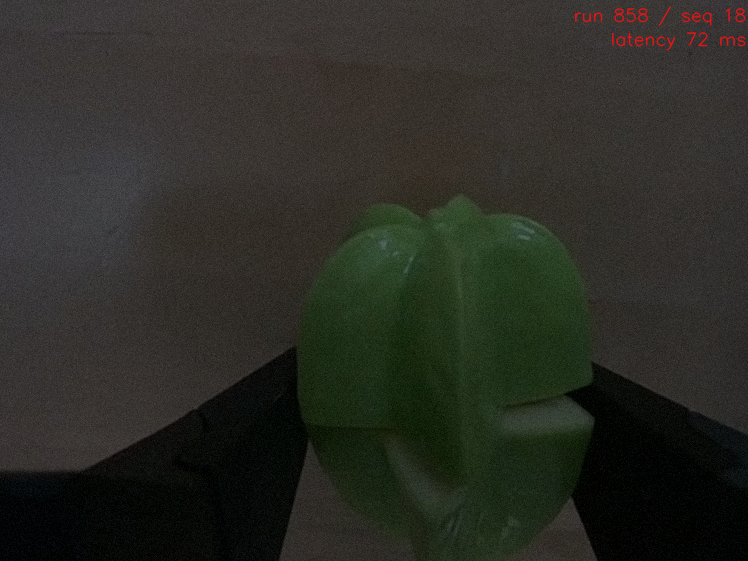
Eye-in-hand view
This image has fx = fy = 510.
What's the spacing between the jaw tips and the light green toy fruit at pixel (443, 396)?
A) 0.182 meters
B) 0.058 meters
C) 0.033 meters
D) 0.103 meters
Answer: C
